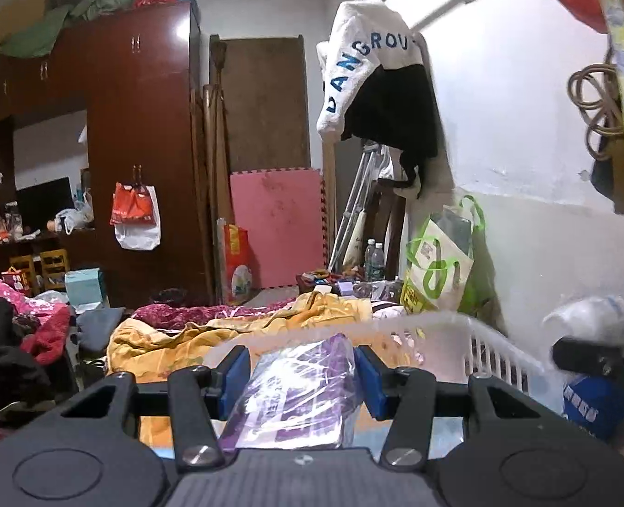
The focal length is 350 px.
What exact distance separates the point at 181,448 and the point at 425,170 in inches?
57.56

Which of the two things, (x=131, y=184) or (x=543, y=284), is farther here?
(x=131, y=184)

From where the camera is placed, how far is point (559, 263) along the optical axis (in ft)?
2.362

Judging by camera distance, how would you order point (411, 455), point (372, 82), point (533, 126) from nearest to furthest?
point (411, 455) → point (533, 126) → point (372, 82)

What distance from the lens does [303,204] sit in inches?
109.20

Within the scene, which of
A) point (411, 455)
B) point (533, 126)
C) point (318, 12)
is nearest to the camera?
point (411, 455)

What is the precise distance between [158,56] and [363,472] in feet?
8.328

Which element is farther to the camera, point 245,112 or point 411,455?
point 245,112

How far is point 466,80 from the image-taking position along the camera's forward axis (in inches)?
39.35

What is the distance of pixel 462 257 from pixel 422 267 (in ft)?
0.622

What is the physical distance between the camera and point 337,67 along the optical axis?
1069 millimetres

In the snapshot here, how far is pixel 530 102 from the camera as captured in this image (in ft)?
2.440

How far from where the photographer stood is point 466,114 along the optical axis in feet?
3.445

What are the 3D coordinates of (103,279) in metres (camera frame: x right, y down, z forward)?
(-1.483, 0.167, 2.135)

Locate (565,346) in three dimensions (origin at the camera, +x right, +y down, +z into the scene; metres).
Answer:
(0.138, 0.047, 0.144)

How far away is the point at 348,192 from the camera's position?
8.338ft

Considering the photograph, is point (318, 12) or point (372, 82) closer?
point (372, 82)

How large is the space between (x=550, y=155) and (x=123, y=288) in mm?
2509

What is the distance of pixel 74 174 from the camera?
2.326 meters

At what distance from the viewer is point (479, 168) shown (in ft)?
3.370

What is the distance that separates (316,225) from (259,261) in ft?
1.808

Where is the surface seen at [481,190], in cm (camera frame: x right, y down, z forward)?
(56.0, -21.3, 103.5)

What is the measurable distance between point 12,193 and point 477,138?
3.362 meters
